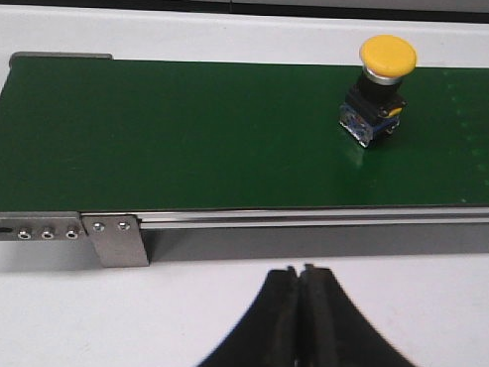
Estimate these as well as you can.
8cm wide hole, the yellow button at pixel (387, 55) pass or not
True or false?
true
